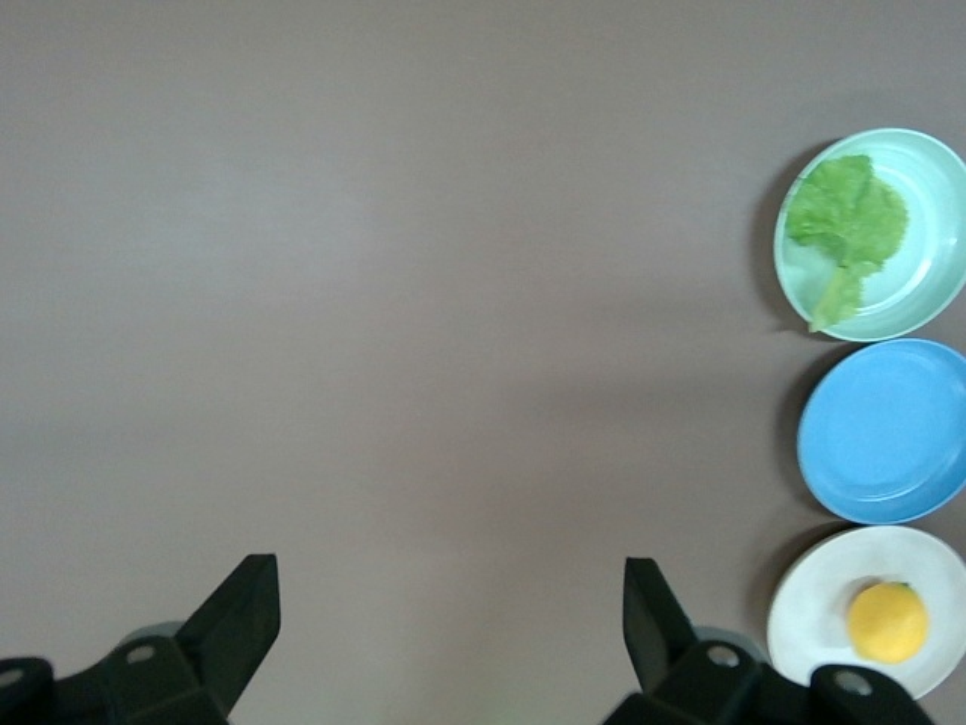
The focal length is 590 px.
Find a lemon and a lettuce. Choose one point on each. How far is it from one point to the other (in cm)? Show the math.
Lemon: pixel (888, 621), depth ~ 60.6 cm
Lettuce: pixel (847, 222), depth ~ 55.1 cm
Gap in the image plane ~ 41.0 cm
Depth gap = 60.6 - 55.1 = 5.5 cm
Straight-line distance = sqrt(gap in the image plane**2 + depth gap**2) = sqrt(41.0**2 + 5.5**2) = 41.4 cm
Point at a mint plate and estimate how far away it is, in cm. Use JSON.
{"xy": [932, 194], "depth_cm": 55.4}
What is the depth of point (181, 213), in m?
0.554
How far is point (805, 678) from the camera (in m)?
0.647
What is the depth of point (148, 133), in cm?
53.9
